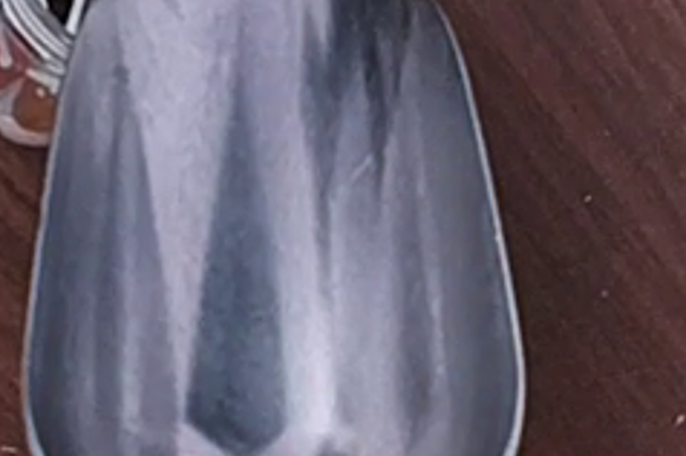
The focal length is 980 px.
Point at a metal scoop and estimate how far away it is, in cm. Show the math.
Pixel: (281, 373)
Edges: (27, 386), (523, 386)
Size in pixels = 523 - 27 = 496 px
Real size ≈ 5.9 cm
Depth = focal length · real size / size in pixels = 980 · 5.9 / 496 = 11.7 cm
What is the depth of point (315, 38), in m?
0.148
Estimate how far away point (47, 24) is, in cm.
17.4
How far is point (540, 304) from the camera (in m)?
0.348
